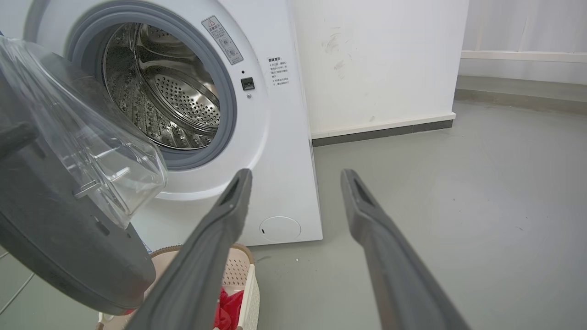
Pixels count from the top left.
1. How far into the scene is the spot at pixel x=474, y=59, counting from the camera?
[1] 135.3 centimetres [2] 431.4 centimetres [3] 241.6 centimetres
[1]
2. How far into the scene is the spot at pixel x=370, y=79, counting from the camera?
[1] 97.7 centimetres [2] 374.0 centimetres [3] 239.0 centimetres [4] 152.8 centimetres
[1]
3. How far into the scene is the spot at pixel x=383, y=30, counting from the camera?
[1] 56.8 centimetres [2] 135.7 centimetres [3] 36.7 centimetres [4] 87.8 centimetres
[4]
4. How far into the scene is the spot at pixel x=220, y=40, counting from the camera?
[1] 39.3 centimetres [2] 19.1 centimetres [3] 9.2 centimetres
[1]
